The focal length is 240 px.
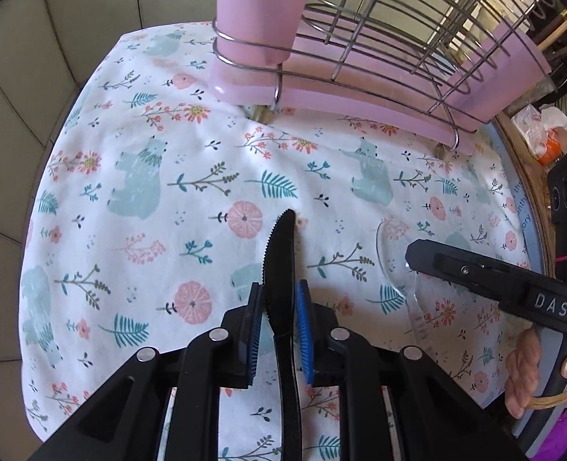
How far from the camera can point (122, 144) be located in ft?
0.462

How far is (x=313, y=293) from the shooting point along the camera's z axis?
138 mm

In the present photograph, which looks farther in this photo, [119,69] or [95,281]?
[119,69]

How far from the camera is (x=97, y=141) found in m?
0.135

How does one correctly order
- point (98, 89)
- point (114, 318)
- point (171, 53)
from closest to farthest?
point (114, 318) < point (98, 89) < point (171, 53)

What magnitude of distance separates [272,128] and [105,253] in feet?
0.467

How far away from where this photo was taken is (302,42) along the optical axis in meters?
0.160

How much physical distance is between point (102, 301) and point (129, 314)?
1.9 centimetres

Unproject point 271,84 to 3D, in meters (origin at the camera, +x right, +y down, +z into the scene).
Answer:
(-0.008, -0.097, 0.140)

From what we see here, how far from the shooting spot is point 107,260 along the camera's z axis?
11.4cm

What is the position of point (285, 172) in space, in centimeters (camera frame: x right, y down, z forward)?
(0.1, -3.9, 15.7)

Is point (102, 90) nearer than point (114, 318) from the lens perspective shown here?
No

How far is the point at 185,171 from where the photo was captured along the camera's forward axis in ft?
0.474

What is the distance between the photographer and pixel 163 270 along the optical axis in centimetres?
12.3

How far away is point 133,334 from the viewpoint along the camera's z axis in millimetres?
107

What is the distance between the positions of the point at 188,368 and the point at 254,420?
0.249 feet

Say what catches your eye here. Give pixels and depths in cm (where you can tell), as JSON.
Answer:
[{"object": "black plastic knife", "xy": [280, 266], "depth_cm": 13.2}, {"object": "tiled wall", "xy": [24, 86]}, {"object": "floral cloth", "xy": [161, 188], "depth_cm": 13.7}]

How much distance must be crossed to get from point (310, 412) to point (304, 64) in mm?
229
